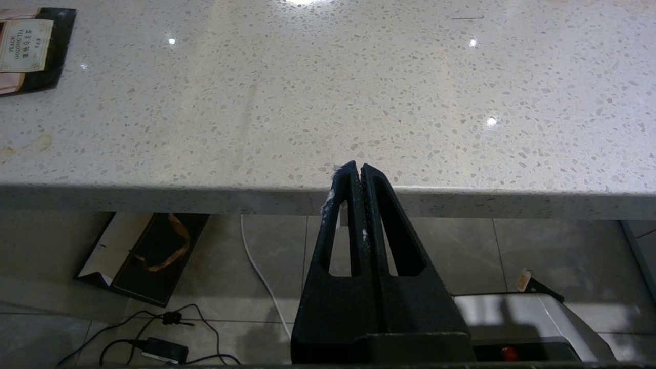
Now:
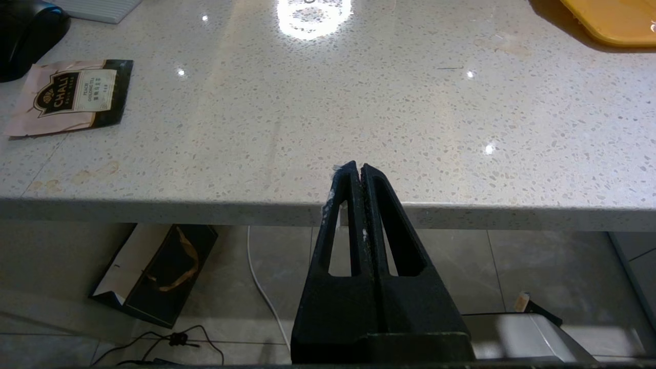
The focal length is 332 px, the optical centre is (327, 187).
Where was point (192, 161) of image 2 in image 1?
[145, 134]
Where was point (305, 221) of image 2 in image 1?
[289, 209]
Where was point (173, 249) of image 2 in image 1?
[161, 228]
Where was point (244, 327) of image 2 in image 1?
[239, 306]
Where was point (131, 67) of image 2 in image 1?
[73, 18]
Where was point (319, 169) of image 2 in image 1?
[304, 145]
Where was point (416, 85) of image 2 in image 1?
[426, 39]
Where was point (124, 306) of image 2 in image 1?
[111, 287]
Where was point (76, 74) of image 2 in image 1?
[2, 24]
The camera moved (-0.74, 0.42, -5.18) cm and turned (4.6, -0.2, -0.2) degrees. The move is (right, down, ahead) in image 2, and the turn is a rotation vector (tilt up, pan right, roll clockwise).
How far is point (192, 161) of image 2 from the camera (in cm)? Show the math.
Same point in image 1: (145, 134)
Lens distortion: small
Corrected for the turn = (145, 134) rotated by (-4.6, 0.2, 0.2) degrees = (148, 160)
Shift in x = 148 - 192 = -44 px
Pixels from centre = 148 - 327 = -179 px
Depth = (focal length * move right - pixels from centre * move ahead) / shift = (332 * (-0.74) - (-179) * (-5.18)) / (-44) = (-245.68 - 927.22) / (-44) = -1172.9 / (-44) = 26.7 cm
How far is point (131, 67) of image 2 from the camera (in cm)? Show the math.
Same point in image 1: (73, 18)
Lens distortion: small
Corrected for the turn = (73, 18) rotated by (-4.6, 0.2, 0.2) degrees = (85, 50)
Shift in x = 85 - 131 = -46 px
Pixels from centre = 85 - 327 = -242 px
Depth = (focal length * move right - pixels from centre * move ahead) / shift = (332 * (-0.74) - (-242) * (-5.18)) / (-46) = (-245.68 - 1253.56) / (-46) = -1499.24 / (-46) = 32.6 cm
